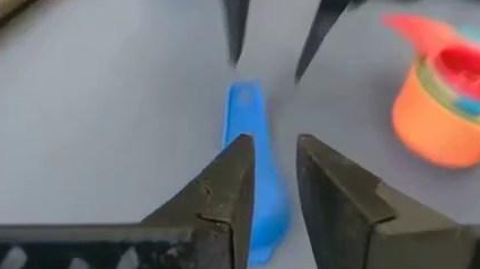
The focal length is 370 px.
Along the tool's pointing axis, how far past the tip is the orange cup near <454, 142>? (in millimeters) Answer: 128
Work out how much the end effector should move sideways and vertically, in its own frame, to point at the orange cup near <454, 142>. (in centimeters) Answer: right 13.6, down 6.8
